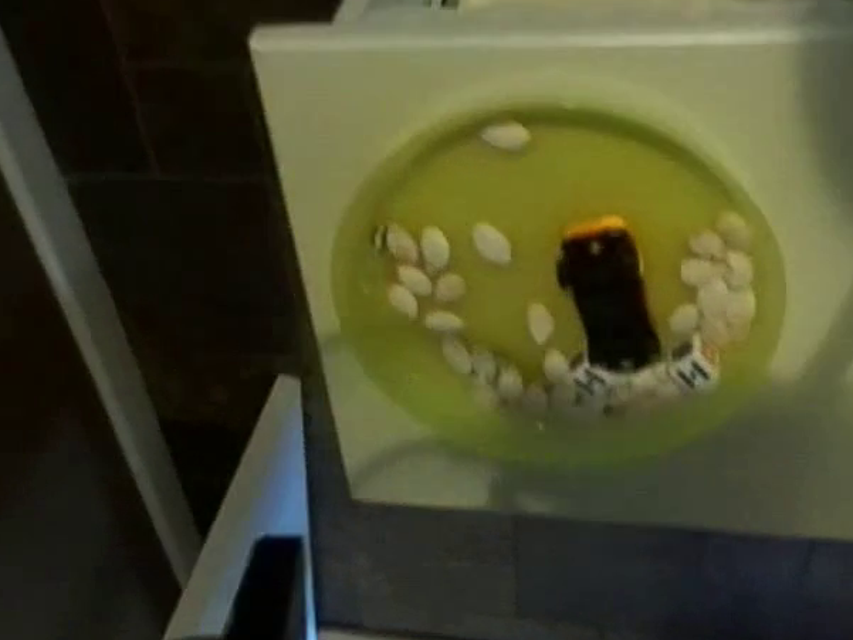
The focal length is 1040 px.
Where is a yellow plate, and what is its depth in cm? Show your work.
Position in the image: (596, 166)
Endpoints: (334, 285), (784, 285)
Span in pixels = 784 − 334 = 450 px
Actual span ≈ 18.7 cm
Depth = focal length × actual span ÷ span in pixels = 1040 × 18.7 ÷ 450 = 43.2 cm
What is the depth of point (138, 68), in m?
1.22
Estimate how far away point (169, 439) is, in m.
1.67
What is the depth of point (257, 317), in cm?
146.0
